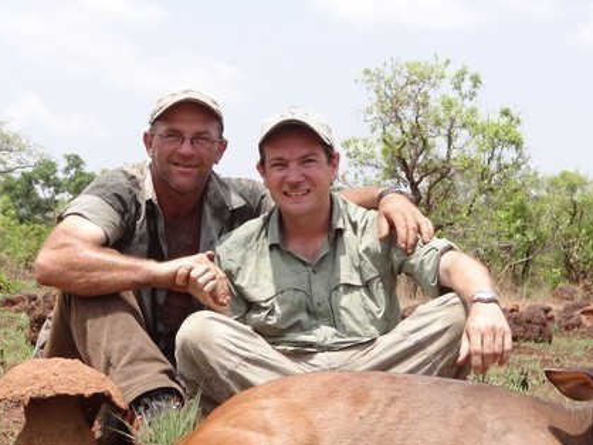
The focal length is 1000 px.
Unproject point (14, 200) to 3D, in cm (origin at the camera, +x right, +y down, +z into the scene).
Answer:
(-1194, -92, 4329)

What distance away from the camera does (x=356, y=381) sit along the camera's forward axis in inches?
186

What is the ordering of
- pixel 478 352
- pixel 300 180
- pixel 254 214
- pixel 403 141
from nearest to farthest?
pixel 478 352 < pixel 300 180 < pixel 254 214 < pixel 403 141

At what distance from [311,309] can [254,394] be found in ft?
4.39

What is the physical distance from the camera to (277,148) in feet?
19.3

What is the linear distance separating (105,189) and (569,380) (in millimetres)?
3355

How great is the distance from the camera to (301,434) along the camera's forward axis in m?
4.41

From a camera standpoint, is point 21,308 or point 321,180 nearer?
point 321,180

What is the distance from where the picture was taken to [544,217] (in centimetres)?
2524

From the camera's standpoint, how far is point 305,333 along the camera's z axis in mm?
5906

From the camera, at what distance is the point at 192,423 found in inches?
217

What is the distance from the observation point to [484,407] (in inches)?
181

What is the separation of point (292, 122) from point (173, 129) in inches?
45.7

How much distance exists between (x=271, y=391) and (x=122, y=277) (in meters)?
1.65

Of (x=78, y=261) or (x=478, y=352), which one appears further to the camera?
(x=78, y=261)

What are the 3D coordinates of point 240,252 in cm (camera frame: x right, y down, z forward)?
(-34, 19, 615)

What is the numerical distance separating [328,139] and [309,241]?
0.68m

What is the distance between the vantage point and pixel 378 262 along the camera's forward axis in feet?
20.0

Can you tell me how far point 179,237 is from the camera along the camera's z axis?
6957 mm

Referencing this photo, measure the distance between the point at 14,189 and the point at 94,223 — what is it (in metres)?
38.8

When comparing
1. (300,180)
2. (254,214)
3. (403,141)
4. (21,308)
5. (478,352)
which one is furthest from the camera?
(403,141)

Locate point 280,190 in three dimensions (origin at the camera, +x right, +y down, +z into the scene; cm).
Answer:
(-9, -19, 591)

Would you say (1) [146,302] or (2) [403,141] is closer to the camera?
(1) [146,302]
